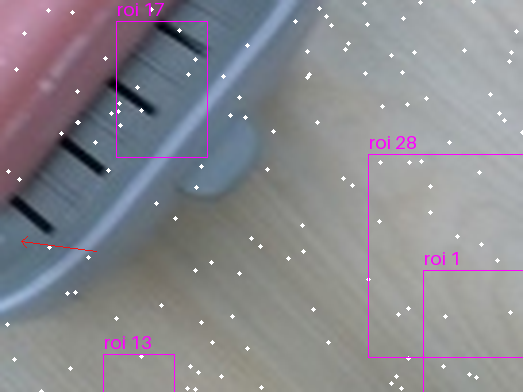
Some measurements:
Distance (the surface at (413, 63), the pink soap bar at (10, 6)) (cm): 11
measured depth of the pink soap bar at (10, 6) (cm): 17
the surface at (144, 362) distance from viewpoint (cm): 22
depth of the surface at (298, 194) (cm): 22
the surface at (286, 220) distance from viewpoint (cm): 22
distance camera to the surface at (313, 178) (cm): 23
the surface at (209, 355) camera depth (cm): 22
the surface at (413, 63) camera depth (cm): 23
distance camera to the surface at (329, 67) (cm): 23
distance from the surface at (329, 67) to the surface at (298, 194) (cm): 4
